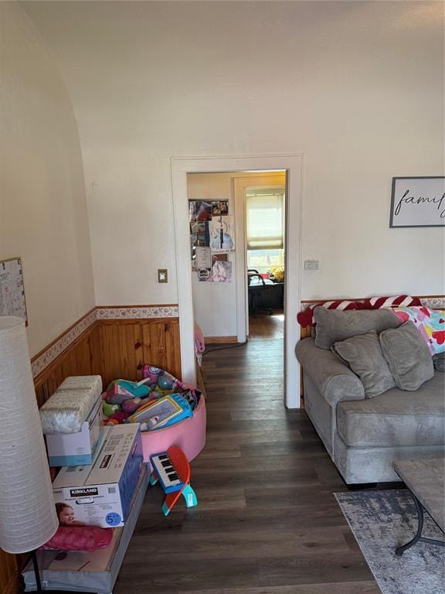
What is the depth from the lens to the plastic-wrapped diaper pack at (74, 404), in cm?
163.6
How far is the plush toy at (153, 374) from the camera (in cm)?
287.2
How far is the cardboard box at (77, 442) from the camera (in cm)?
170.0
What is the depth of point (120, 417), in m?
2.363
